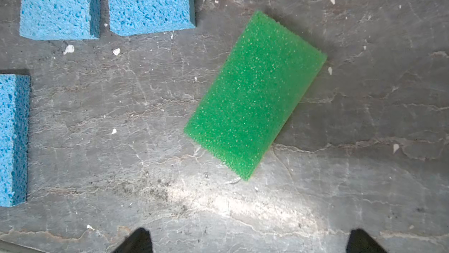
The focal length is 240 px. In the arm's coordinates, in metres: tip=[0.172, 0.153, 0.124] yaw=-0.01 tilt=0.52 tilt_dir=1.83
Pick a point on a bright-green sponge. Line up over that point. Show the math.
Bright-green sponge: at (255, 94)
Going straight down, the gripper lands at: (268, 168)
Gap right in the picture ≈ -0.009 m
Gap up in the picture ≈ 0.061 m
Picture right, in the arm's axes = (cos(yaw), sin(yaw)) = (cos(-0.01), sin(-0.01)) = (1.000, -0.010)
Picture up, in the arm's axes = (-sin(yaw), cos(yaw)) = (0.010, 1.000)
Move = gap right * picture right + gap up * picture up = -0.009 * (1.000, -0.010) + 0.061 * (0.010, 1.000) = (-0.008, 0.061) m
Target = tip + move = (0.172, 0.153) + (-0.008, 0.061) = (0.164, 0.214) m
Distance to move = sqrt((-0.008)^2 + 0.061^2) = 0.062 m
Lined up already (within 0.02 m)? 0.062 >= 0.02, so no
